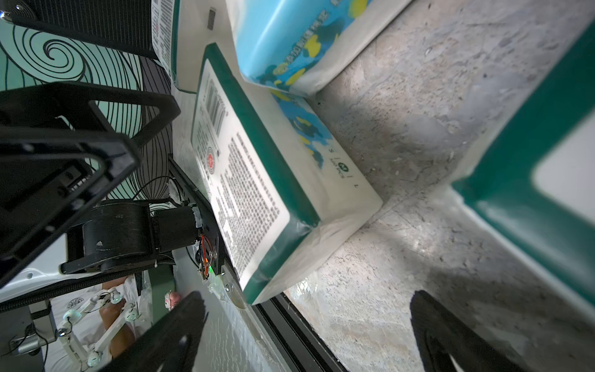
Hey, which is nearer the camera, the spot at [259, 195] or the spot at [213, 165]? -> spot at [259, 195]
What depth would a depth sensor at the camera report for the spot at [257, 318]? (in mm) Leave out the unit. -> 234
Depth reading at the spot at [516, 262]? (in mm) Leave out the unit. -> 77
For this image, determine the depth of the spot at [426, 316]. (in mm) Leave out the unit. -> 86
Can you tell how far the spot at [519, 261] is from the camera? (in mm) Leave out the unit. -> 77
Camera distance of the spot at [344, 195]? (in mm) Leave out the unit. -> 94
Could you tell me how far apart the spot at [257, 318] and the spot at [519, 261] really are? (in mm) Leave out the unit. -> 234
